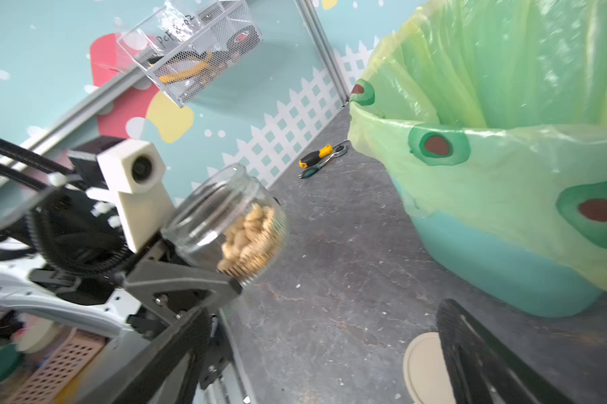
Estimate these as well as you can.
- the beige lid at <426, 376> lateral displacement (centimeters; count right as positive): 12.3
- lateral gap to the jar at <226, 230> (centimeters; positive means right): -6.8
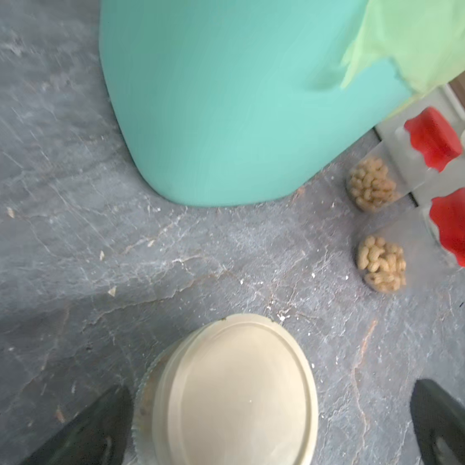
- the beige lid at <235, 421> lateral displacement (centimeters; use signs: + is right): -1.4
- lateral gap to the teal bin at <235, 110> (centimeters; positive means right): -1.7
